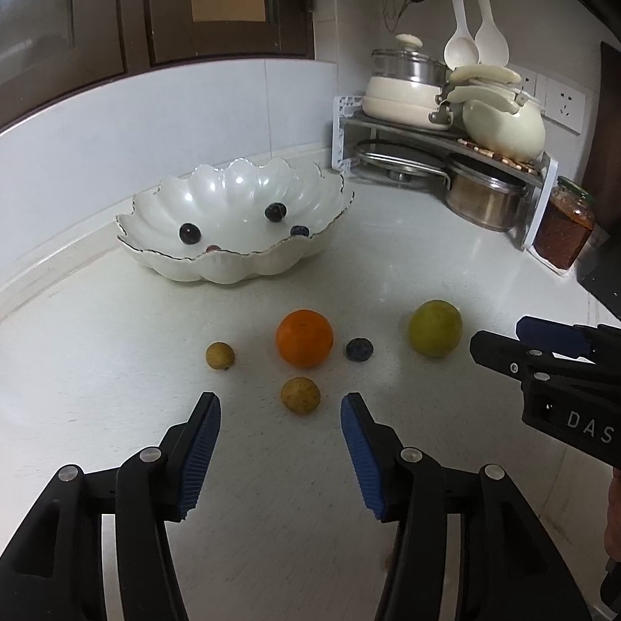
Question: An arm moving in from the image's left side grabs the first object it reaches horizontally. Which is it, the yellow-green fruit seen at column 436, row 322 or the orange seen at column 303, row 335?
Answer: The orange.

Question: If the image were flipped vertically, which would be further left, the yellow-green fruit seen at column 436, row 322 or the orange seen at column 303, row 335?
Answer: The orange.

